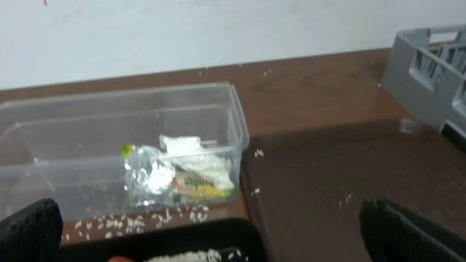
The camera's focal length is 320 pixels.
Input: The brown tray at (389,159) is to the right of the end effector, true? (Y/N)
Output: Y
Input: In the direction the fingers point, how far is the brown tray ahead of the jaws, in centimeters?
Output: 28
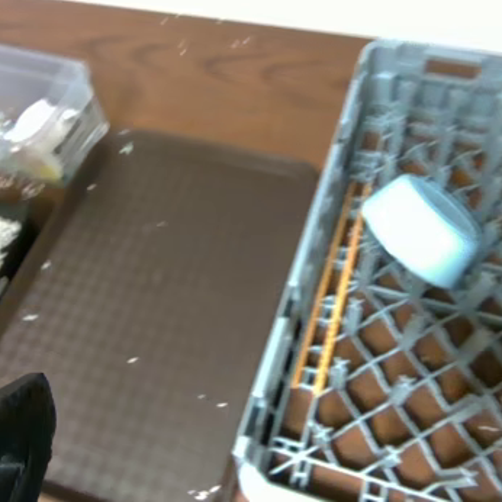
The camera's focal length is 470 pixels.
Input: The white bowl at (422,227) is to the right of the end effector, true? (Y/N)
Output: Y
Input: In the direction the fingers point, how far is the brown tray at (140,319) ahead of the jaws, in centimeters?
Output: 34
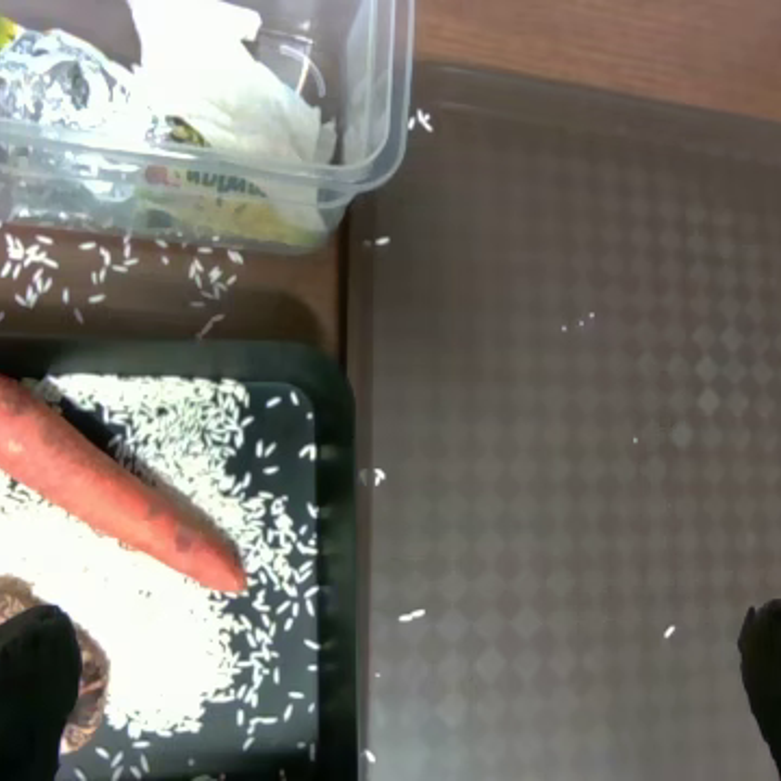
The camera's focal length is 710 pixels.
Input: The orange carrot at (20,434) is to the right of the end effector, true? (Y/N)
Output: N
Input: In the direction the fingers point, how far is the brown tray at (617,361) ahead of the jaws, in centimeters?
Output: 26
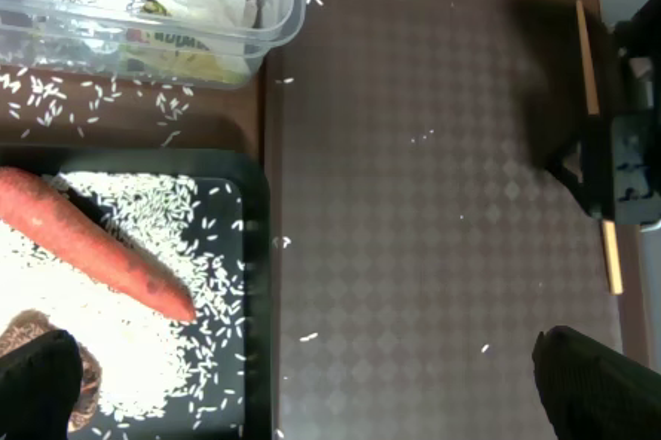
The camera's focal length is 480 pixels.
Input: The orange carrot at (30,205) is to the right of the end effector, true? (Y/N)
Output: N
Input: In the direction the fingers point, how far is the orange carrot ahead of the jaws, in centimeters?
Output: 15
